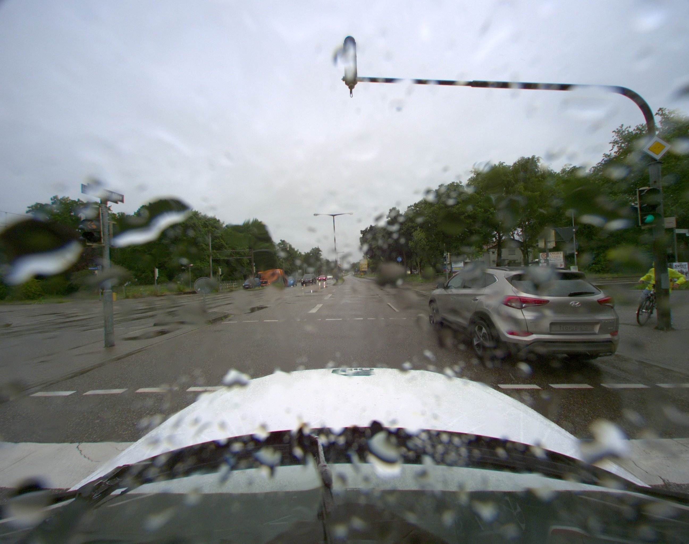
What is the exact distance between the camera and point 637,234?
35184 millimetres

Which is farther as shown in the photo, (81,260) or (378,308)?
(81,260)

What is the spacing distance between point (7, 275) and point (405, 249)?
4454 centimetres

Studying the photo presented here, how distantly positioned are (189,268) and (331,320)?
5123 cm

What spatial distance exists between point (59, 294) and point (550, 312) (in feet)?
175

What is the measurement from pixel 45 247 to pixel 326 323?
5017 cm

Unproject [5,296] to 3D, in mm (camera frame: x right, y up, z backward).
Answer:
(-5053, -378, -3787)

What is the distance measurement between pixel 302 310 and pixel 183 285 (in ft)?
123

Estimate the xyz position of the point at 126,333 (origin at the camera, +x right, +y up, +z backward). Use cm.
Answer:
(-652, -182, -752)

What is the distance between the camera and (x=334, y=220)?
36724 millimetres

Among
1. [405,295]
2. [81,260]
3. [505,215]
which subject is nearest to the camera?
[405,295]

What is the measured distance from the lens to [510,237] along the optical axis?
4902 cm

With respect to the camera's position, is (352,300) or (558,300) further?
(352,300)

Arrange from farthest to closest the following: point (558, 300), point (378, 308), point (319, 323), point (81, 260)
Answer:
point (81, 260) > point (378, 308) > point (319, 323) > point (558, 300)

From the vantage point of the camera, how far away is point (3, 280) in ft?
12.3

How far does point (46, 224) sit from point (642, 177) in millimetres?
81400

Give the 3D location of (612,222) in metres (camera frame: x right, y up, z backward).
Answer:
(28.38, 5.14, -27.76)

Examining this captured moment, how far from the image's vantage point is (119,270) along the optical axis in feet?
117

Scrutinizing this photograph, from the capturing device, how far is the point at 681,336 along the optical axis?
5.25m

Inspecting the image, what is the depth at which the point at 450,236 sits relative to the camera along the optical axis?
1635 inches

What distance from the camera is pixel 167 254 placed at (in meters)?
52.9

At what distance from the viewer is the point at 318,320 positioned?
8359 millimetres

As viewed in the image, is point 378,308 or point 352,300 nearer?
point 378,308
